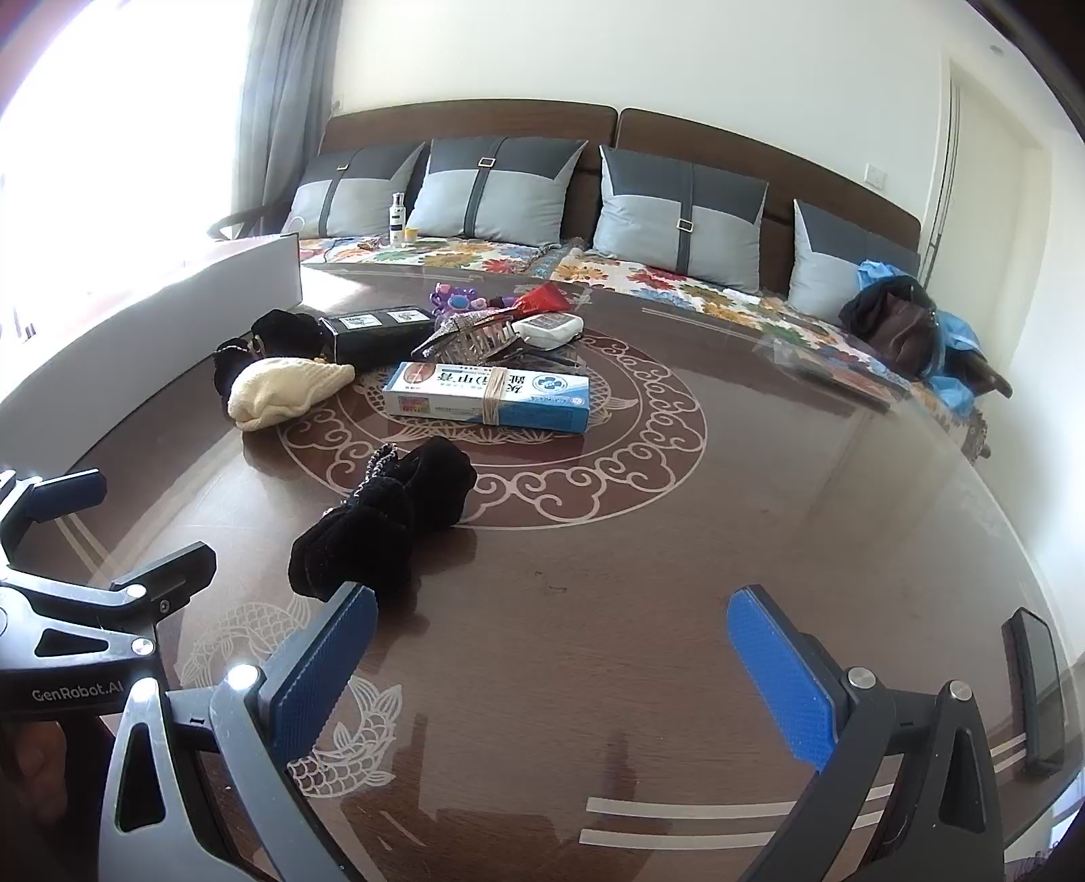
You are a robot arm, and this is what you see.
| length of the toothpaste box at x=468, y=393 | 14 cm. |
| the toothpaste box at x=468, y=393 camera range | 27 cm. |
